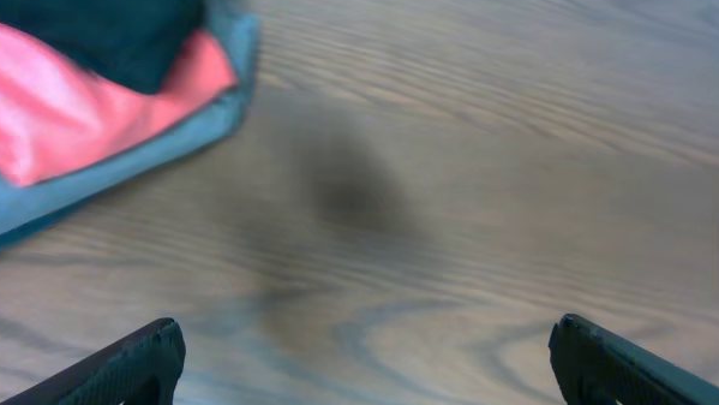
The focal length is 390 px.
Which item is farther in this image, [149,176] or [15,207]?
[149,176]

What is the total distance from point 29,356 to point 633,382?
336 millimetres

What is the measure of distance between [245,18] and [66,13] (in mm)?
210

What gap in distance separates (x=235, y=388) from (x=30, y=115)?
0.676ft

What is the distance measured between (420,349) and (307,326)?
8.8 centimetres

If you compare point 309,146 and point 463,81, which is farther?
point 463,81

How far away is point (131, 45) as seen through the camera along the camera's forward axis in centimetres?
20.6

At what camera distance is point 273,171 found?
0.337 meters

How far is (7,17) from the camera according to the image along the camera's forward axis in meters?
0.183

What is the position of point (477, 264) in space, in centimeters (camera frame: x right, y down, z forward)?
(10.1, 5.4, 33.3)

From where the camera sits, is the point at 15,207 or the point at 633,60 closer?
the point at 15,207

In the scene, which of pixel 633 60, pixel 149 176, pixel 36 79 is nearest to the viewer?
pixel 36 79

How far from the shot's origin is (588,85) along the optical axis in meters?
0.438

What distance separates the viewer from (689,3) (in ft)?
1.751

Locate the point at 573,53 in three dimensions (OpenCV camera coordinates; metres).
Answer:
(0.256, -0.179, 0.456)

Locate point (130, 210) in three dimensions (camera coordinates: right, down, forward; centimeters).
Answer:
(-17.8, 0.6, 30.7)

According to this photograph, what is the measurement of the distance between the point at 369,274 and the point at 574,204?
21.6cm

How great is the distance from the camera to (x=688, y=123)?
0.442 metres

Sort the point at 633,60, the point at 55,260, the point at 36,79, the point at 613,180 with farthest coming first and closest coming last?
the point at 633,60 > the point at 613,180 > the point at 55,260 > the point at 36,79

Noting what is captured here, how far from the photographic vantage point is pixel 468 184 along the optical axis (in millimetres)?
363

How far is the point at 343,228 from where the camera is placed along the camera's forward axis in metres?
0.327

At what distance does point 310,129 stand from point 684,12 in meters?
0.560

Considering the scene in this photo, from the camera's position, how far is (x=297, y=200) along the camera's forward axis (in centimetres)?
33.1
